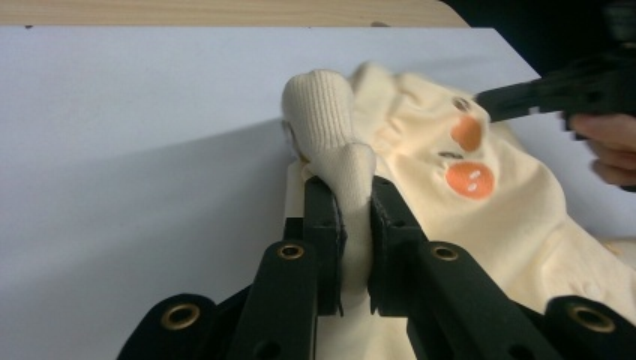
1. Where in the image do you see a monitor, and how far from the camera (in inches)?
not in view
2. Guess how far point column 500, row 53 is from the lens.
about 18.9 inches
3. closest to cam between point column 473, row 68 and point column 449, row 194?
point column 449, row 194
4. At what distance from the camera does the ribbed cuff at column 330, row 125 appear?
about 4.0 inches
